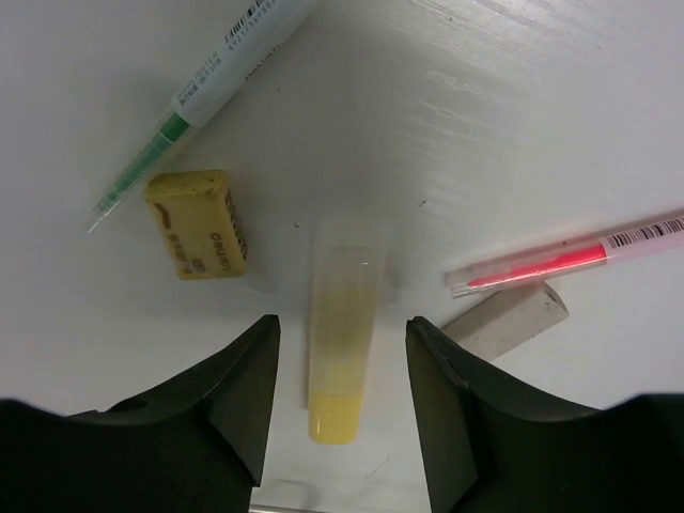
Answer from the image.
Would the pink pen seen at (547,262) survive a crop that discards everything to the right of the gripper?
No.
If a tape measure were stretched from the green marker seen at (269,21) to the pink pen seen at (547,262), which way would it unroll in the image, right or left?
Right.
